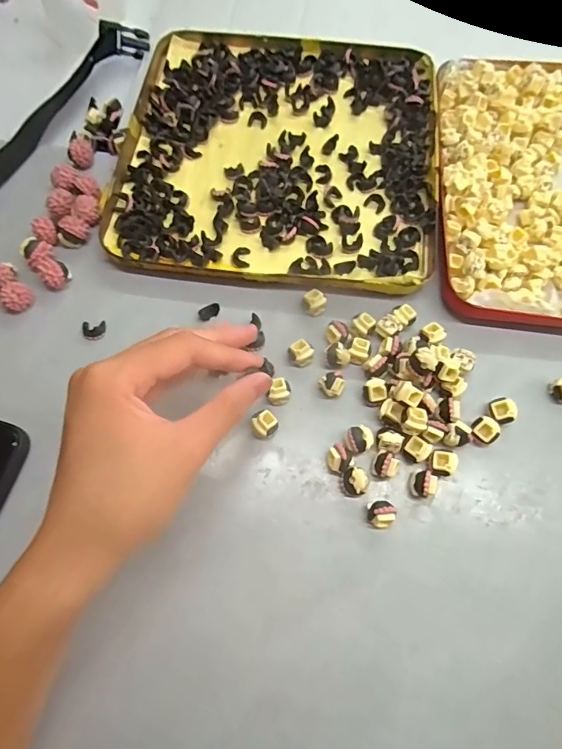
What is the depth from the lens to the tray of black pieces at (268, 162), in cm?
35.7
